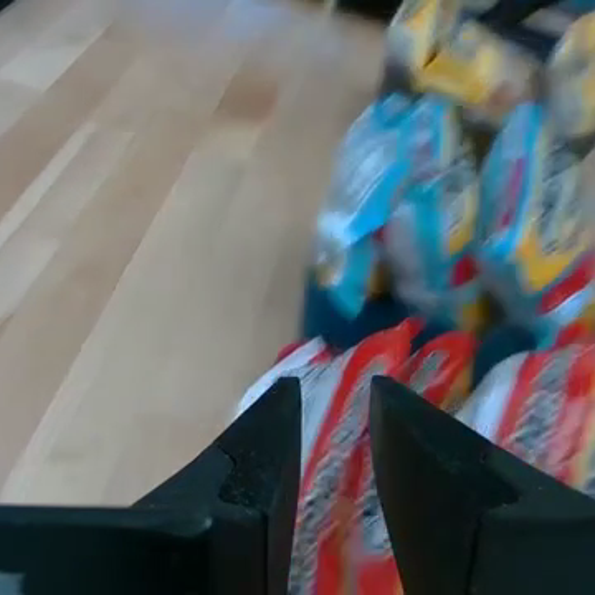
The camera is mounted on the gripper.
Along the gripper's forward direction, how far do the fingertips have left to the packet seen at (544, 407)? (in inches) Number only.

2.5

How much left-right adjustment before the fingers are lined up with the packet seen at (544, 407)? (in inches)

right 3.1

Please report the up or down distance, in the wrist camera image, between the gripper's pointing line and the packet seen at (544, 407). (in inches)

down 1.6

